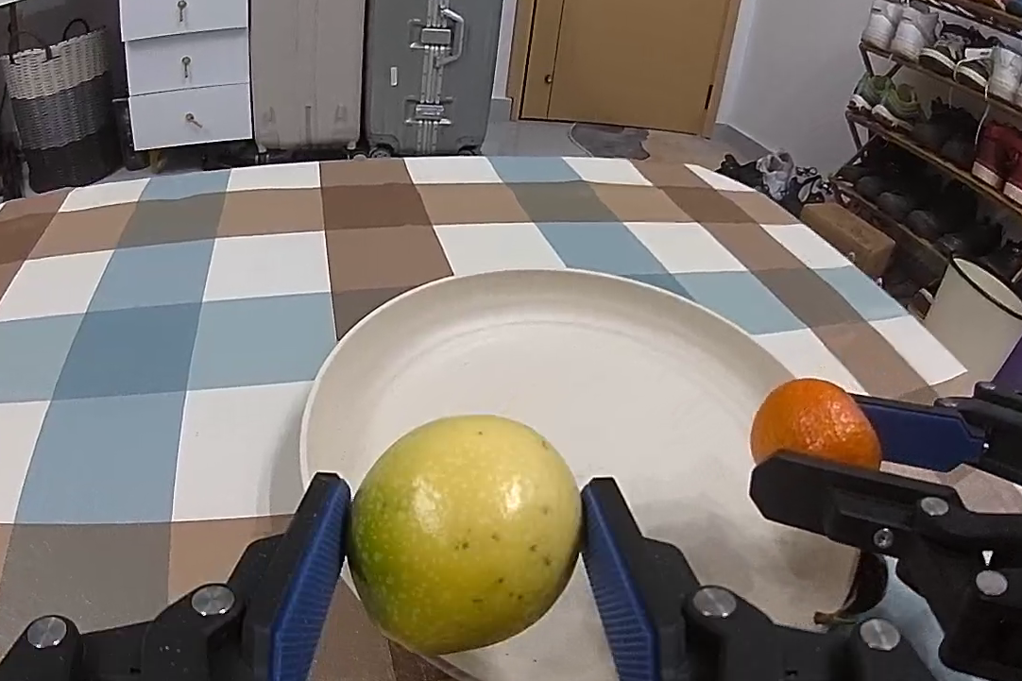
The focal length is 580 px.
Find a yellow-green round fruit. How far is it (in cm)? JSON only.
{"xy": [466, 515], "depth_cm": 10.4}
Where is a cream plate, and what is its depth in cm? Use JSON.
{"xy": [644, 387], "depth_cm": 25.7}
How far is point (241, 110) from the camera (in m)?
1.471
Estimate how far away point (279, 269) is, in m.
0.310
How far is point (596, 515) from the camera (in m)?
0.108
